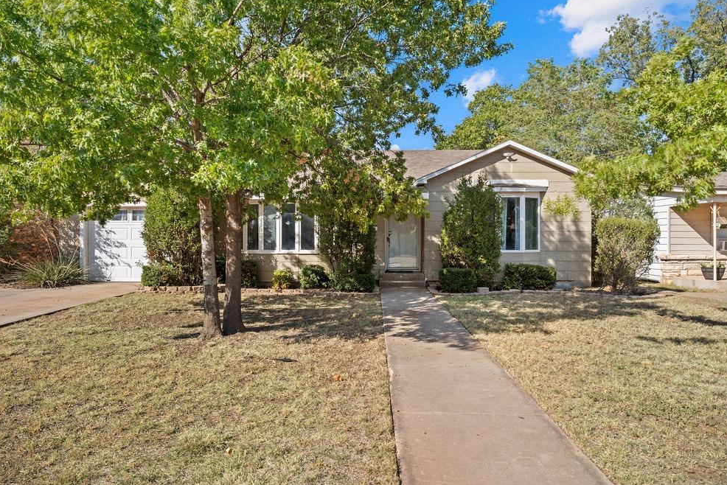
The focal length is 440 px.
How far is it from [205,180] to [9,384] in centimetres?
323

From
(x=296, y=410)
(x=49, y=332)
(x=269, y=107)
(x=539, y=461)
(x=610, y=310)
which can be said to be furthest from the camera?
(x=610, y=310)

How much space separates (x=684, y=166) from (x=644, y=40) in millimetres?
23754

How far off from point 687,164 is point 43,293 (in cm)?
1444

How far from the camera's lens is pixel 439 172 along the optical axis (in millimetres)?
13197

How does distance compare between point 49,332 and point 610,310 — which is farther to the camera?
point 610,310

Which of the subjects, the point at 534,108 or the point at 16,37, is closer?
the point at 16,37

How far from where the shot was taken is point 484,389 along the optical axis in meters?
4.92

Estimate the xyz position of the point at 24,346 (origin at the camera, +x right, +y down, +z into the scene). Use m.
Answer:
(-5.11, 1.56, 6.60)

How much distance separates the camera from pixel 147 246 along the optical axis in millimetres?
12710

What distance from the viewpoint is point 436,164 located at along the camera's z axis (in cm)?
1651

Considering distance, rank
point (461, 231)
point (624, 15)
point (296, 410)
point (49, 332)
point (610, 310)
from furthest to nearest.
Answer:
point (624, 15), point (461, 231), point (610, 310), point (49, 332), point (296, 410)

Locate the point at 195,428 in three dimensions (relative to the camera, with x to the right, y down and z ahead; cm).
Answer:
(-150, 166, 392)

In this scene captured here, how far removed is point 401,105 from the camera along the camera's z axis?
758cm

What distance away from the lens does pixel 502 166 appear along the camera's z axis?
13538 millimetres

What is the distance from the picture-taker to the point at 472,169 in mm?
13552

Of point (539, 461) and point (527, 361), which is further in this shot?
point (527, 361)

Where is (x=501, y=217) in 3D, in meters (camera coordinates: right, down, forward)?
(4.18, -0.77, 13.40)

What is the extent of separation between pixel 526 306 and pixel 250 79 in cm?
791

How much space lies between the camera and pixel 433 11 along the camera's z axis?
8337 mm

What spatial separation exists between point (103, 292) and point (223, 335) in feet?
22.2

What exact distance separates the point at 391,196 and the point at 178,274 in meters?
7.97

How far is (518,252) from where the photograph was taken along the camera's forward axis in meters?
13.5
